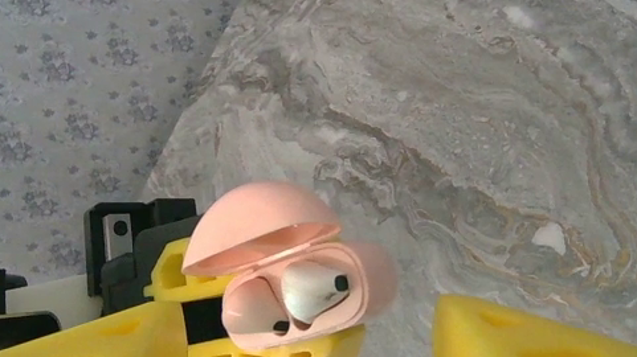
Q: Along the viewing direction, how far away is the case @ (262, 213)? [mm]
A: 122
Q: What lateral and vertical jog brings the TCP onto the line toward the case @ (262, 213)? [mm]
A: 11 to the left, then 1 up
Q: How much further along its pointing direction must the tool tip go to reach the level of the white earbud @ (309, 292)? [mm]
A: 23
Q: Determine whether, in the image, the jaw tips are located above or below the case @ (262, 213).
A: below
